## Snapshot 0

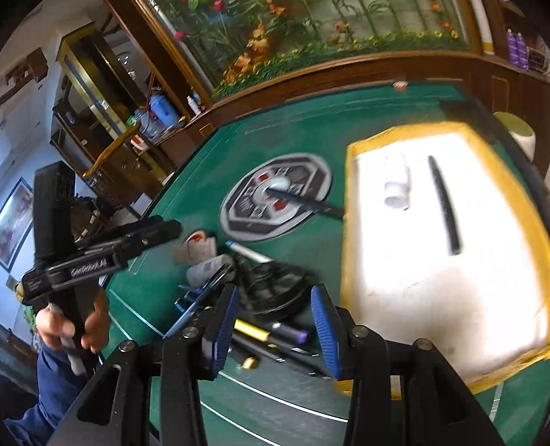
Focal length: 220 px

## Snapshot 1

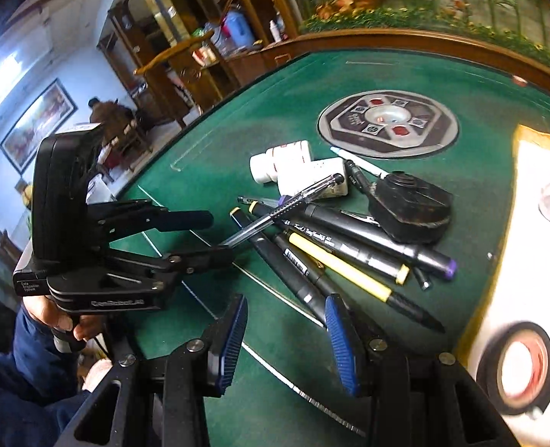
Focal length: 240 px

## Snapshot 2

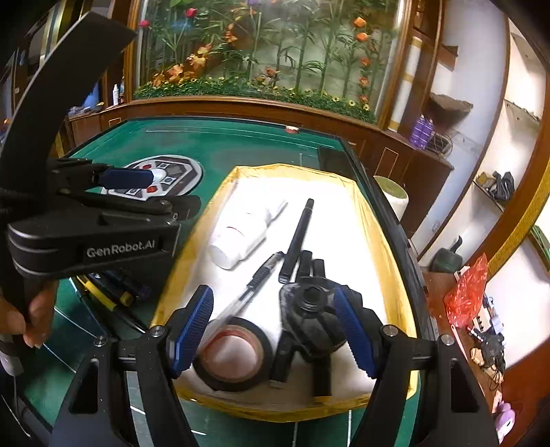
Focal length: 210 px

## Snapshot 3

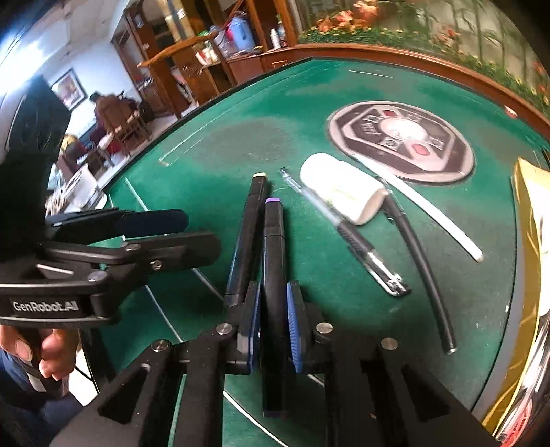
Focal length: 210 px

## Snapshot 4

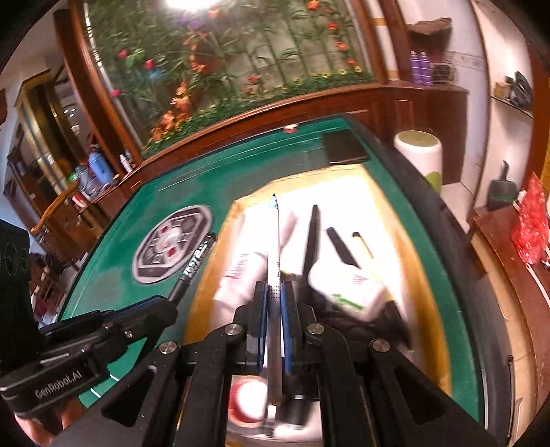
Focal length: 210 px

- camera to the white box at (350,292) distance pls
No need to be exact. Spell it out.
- five inches
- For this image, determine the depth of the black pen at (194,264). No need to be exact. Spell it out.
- six inches
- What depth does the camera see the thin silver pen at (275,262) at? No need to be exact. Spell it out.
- five inches
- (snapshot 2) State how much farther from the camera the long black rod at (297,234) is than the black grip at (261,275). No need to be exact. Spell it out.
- two inches
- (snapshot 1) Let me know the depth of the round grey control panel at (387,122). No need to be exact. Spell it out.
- ten inches
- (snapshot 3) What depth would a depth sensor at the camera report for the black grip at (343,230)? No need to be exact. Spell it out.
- five inches
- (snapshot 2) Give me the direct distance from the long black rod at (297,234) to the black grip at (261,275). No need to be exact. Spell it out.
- three inches
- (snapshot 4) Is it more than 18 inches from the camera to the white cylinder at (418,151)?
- yes
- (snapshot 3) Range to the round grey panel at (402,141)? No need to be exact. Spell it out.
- seven inches
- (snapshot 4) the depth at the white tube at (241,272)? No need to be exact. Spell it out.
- eight inches
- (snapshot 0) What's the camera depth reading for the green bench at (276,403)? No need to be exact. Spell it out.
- six inches
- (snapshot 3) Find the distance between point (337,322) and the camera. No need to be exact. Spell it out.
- four inches
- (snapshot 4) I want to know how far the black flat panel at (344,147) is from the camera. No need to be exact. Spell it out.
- fifteen inches
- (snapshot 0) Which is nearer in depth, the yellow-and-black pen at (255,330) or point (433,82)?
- the yellow-and-black pen at (255,330)
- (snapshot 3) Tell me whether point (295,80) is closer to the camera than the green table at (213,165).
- no
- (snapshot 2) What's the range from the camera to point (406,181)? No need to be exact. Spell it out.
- forty-seven inches
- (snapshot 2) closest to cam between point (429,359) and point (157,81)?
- point (429,359)
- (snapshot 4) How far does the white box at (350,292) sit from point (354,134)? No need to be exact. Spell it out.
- sixteen inches
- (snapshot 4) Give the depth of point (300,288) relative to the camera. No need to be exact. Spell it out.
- eight inches
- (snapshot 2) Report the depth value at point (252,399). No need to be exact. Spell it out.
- five inches
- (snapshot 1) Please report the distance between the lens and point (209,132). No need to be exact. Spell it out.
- seventeen inches
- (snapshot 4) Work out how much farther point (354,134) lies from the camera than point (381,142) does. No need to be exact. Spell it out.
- two inches
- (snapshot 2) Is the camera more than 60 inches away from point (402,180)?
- no
